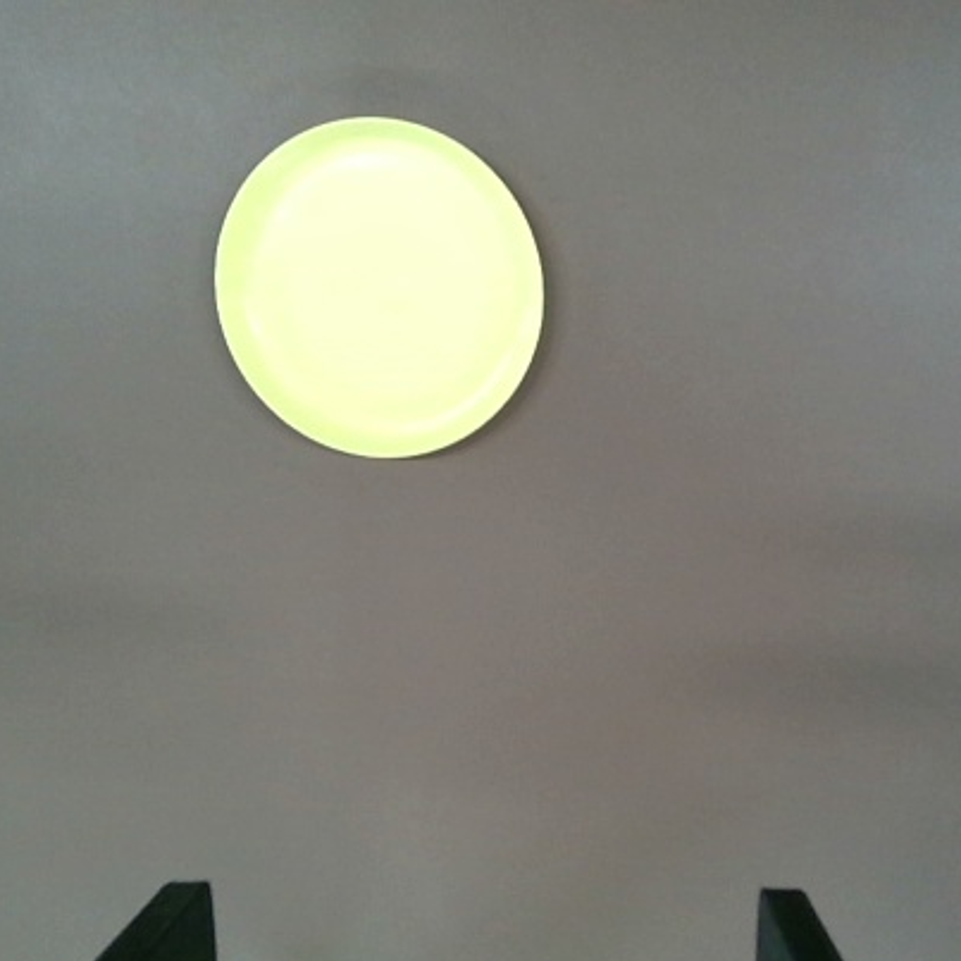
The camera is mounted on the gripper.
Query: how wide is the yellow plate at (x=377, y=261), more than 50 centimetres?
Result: No
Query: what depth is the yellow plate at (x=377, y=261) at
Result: About 53.1 centimetres
